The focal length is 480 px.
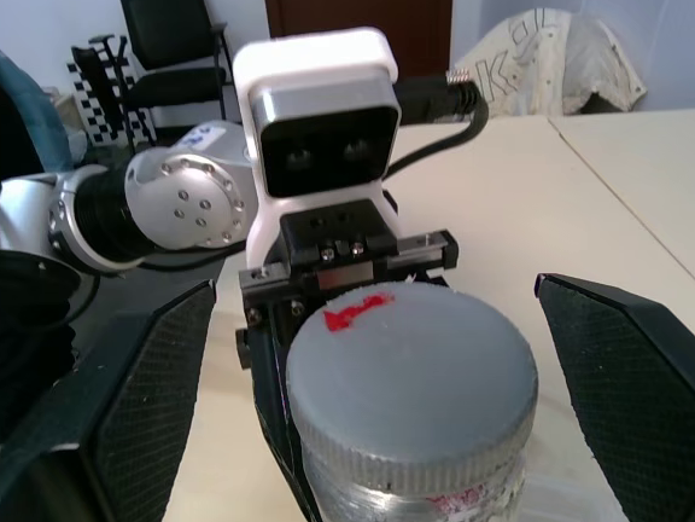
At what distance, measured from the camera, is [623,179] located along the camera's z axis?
551 millimetres

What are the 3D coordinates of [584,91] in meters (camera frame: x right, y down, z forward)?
(0.513, -0.367, 1.022)

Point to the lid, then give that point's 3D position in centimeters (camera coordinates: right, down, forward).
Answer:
[413,389], at (1.2, 2.4, 8.8)

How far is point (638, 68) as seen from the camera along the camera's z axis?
3.363 ft

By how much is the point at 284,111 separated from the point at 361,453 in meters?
0.095

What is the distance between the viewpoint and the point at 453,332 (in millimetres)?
99

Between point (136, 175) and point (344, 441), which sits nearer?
point (344, 441)

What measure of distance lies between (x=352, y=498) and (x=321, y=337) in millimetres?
31

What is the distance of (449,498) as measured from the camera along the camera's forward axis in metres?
0.083

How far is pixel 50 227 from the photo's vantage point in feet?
0.913

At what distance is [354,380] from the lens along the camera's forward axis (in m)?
0.091

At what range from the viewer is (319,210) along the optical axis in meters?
0.176

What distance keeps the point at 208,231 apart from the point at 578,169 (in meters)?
0.479

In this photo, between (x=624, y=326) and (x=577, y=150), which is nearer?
(x=624, y=326)

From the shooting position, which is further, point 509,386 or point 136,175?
point 136,175

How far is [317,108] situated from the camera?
0.137 m

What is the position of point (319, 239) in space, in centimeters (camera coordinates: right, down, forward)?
(-1.0, -0.7, 16.4)

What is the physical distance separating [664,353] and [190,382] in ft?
0.248
